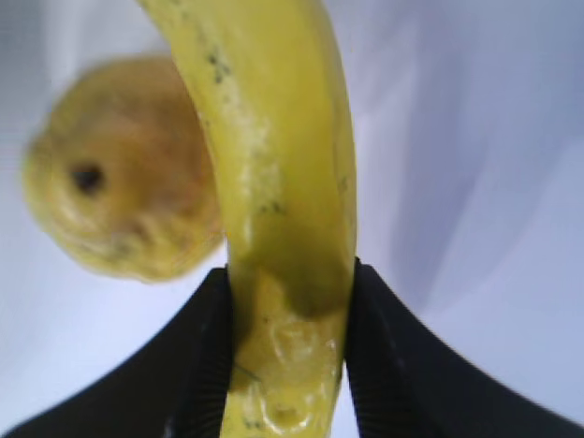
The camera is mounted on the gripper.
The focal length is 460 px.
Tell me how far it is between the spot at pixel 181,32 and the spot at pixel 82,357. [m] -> The spot at pixel 181,32 and the spot at pixel 82,357 are 0.204 m apart.
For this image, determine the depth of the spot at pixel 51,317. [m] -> From the viewpoint of this photo, the spot at pixel 51,317 is 0.231 m away.
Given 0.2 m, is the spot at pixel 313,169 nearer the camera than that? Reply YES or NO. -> YES
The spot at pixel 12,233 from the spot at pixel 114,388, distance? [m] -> The straight-line distance between the spot at pixel 12,233 and the spot at pixel 114,388 is 0.183 m.
